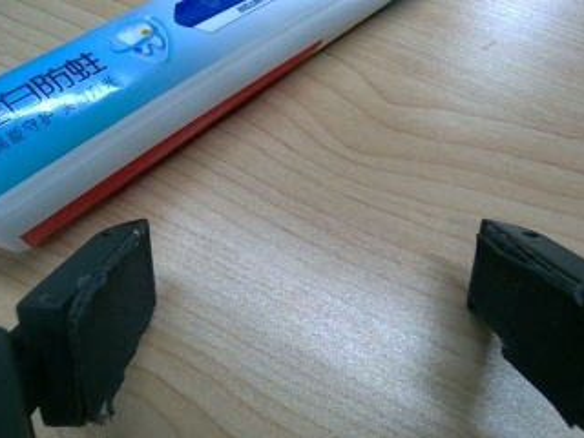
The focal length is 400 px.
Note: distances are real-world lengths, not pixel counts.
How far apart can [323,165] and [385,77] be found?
0.148 ft

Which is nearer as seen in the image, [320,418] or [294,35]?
[320,418]

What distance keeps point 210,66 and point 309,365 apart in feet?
0.274

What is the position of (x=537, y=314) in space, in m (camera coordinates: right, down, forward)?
(0.042, 0.016, 0.069)

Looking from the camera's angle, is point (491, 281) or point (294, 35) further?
point (294, 35)

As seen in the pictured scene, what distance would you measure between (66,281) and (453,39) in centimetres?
15.5

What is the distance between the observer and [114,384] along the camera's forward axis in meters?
0.070

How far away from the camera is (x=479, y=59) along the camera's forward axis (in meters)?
0.148

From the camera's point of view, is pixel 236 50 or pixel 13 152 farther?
pixel 236 50

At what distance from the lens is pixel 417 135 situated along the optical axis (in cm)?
13.1

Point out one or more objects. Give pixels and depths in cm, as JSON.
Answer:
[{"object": "tube", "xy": [117, 101], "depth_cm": 9.6}]

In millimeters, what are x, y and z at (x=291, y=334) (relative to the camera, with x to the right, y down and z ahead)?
(0, 29, 100)

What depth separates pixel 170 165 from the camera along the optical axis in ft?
0.404

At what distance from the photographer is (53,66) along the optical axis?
0.092 metres

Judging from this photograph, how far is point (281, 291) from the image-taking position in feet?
0.346

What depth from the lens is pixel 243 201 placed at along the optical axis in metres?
0.118

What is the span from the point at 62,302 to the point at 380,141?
103mm

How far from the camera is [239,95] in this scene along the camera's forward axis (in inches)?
4.80
